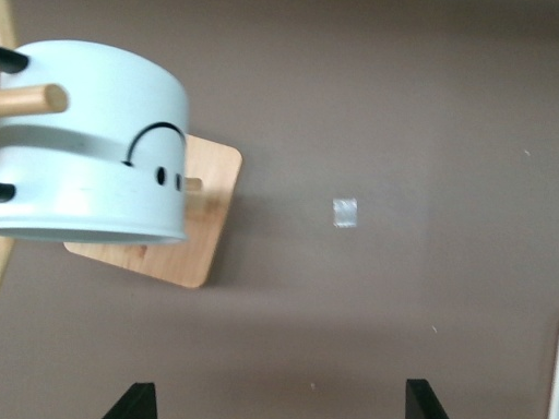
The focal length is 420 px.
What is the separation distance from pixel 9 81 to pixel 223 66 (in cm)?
32.4

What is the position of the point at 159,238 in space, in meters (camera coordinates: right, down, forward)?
(-0.067, 0.017, 0.244)

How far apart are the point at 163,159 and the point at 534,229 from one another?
1.381 feet

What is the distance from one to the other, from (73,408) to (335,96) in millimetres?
453

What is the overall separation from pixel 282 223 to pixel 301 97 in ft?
0.476

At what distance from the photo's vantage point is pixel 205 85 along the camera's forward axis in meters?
0.496

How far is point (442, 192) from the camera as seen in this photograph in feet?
1.526

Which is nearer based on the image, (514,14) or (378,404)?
(378,404)

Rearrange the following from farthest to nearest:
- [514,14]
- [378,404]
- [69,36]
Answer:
[69,36], [514,14], [378,404]

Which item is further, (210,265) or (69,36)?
(69,36)

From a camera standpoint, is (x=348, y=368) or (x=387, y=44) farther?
(x=387, y=44)

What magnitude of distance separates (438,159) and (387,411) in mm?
286

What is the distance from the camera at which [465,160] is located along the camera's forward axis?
467 millimetres

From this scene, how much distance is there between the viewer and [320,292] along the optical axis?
18.20 inches

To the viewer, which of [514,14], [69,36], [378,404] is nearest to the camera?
[378,404]

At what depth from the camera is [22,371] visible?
47.5 centimetres

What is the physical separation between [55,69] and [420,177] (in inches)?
14.83

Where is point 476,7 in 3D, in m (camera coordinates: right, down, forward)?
(0.229, -0.235, 0.484)

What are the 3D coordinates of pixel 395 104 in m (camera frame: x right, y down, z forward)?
(0.133, -0.120, 0.479)

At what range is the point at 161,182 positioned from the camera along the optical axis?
0.213 metres

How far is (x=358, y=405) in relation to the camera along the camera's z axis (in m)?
0.446

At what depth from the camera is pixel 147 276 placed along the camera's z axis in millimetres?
477

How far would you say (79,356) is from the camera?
0.473 metres
